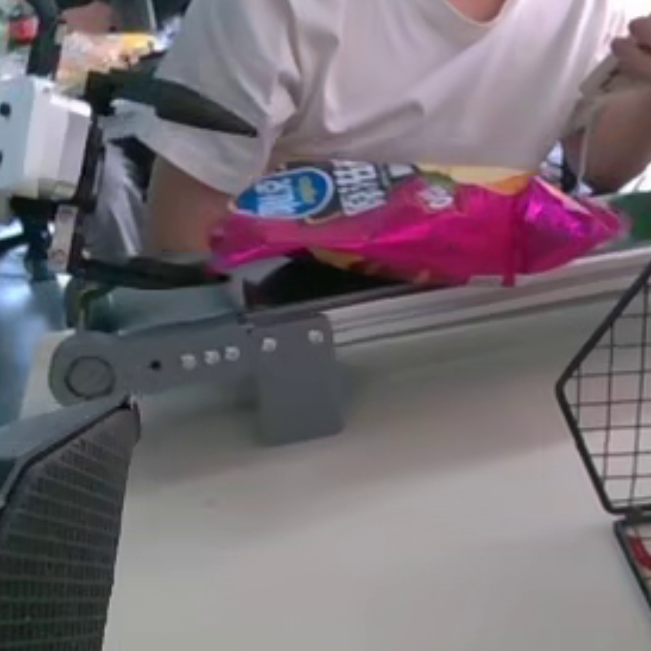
**Question:** Given a maximum jaw aperture of 2.9 centimeters, is the pink snack bag at <445, 224> too wide to be grasped between the jaws? True or false?
**Answer:** true

**Question:** Say right or left: which way should the pink snack bag at <445, 224> move to be centred horizontally in this photo?
**Answer:** left

